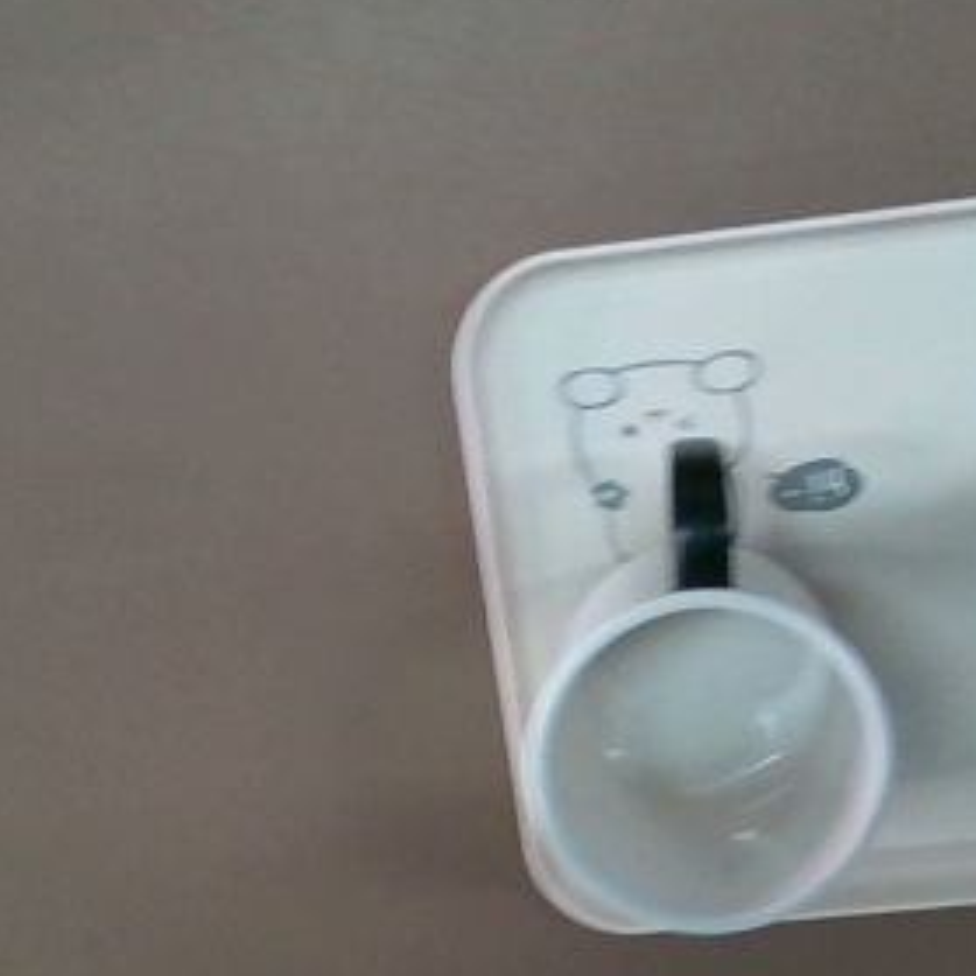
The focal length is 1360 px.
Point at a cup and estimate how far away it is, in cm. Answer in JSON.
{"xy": [704, 736], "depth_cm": 44.0}
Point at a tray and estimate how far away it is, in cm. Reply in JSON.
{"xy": [932, 383], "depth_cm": 40.4}
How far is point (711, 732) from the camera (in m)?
0.440
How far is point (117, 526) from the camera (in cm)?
43.3
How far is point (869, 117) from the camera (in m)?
0.385
